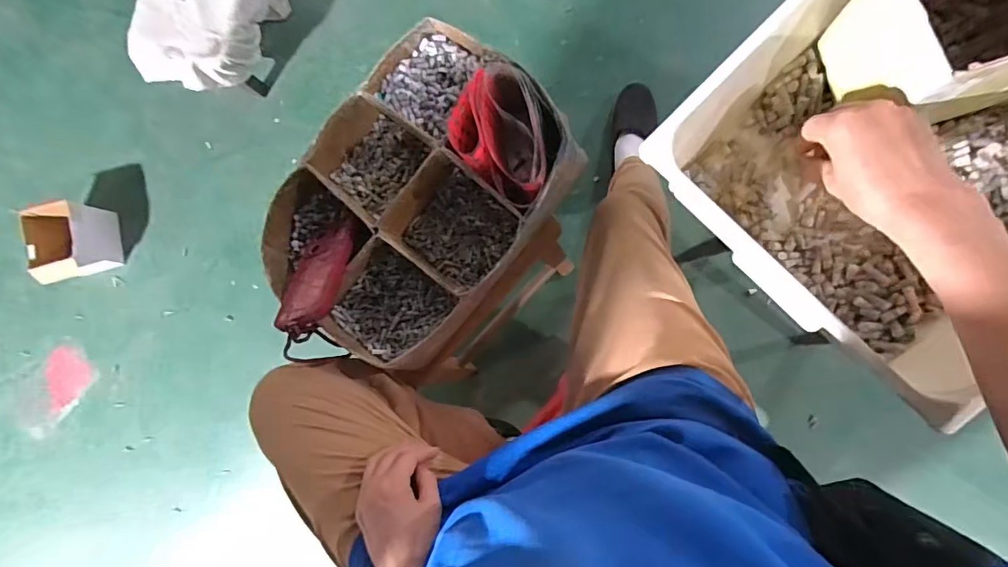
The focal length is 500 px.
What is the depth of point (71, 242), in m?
1.066
